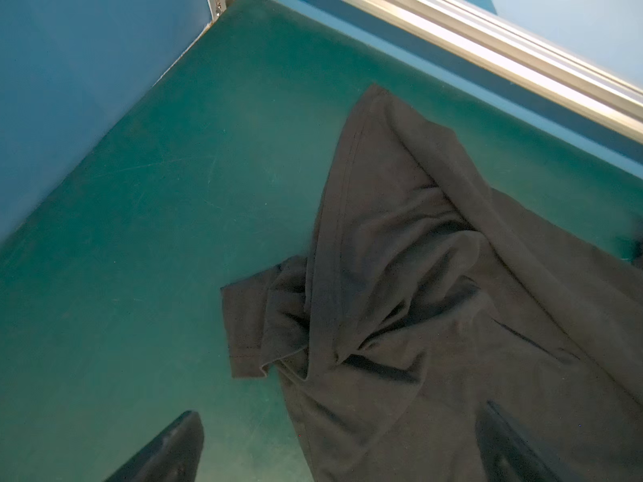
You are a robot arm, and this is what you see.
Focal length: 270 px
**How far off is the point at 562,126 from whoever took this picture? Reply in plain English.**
Roughly 13.6 in.

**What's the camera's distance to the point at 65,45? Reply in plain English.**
Estimated at 10.6 in.

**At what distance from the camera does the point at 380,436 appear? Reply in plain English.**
8.2 in.

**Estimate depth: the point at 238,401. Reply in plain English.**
About 8.6 in.

